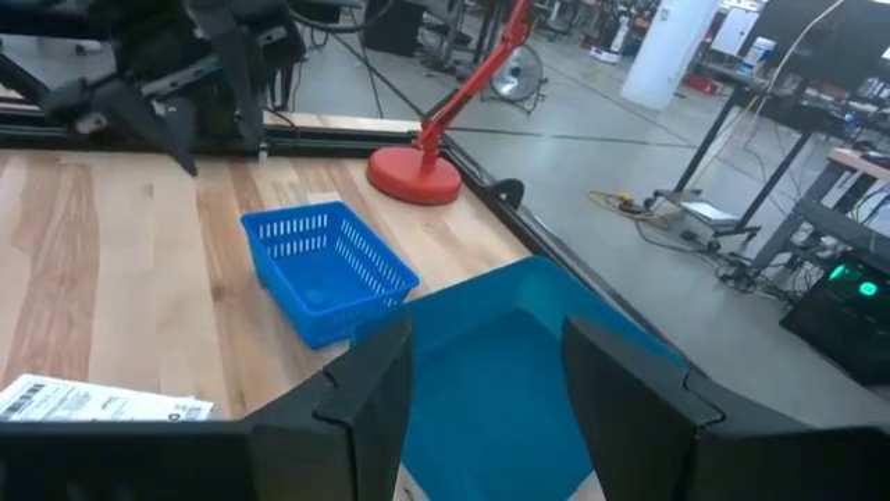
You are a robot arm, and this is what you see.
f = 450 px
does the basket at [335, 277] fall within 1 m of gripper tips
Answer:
Yep.
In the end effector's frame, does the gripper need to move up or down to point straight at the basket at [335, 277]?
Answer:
Down.
